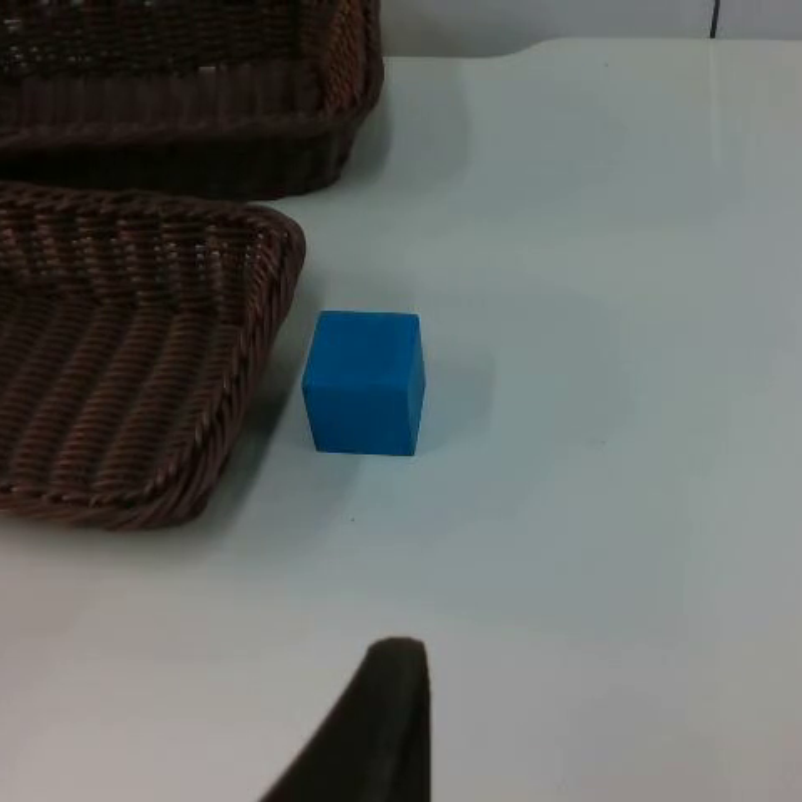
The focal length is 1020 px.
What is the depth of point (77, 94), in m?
0.678
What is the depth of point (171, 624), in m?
0.443
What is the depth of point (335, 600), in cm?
44.6
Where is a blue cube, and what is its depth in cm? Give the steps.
Location: (365, 376)
Edges: (360, 451), (367, 313)
Apparent span = √((367 − 360)² + (451 − 313)²) = 138 px
Physical span ≈ 6.7 cm
Depth = focal length × physical span / apparent span = 1020 × 6.7 / 138 = 49.5 cm
